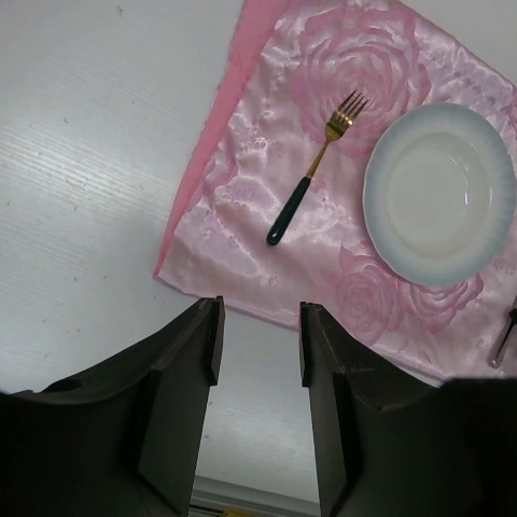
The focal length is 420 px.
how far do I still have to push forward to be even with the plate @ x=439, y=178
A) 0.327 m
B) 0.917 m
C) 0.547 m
A)
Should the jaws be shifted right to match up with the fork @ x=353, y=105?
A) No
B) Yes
B)
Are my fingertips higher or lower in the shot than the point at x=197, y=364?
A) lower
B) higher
B)
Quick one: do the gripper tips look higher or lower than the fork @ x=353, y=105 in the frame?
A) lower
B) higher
A)
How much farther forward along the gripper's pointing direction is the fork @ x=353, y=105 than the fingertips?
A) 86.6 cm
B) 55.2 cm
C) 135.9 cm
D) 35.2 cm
D)
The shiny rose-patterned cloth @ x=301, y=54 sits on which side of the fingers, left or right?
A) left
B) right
B)
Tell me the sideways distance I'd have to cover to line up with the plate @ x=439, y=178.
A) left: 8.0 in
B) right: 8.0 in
B)
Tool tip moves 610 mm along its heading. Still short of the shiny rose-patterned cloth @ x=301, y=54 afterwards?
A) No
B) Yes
A)
